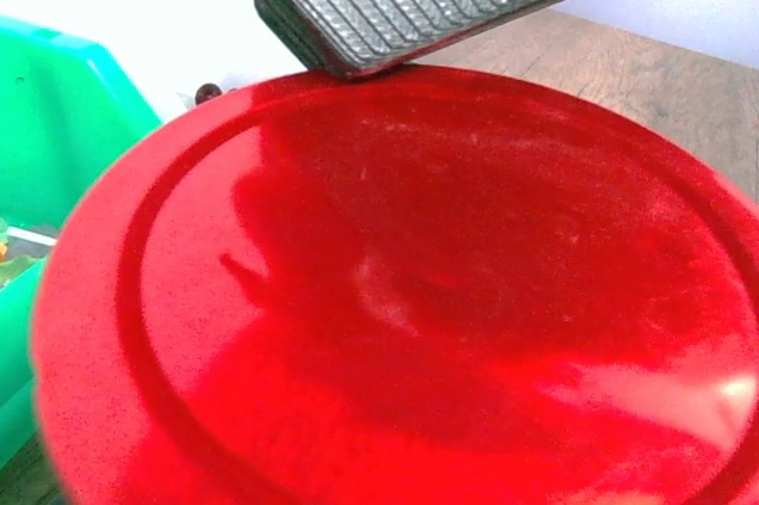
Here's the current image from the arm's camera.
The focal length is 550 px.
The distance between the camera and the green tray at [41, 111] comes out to one hundred seventy-two millimetres.
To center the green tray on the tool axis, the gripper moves one hundred twelve millimetres to the left and thirty-seven millimetres up.
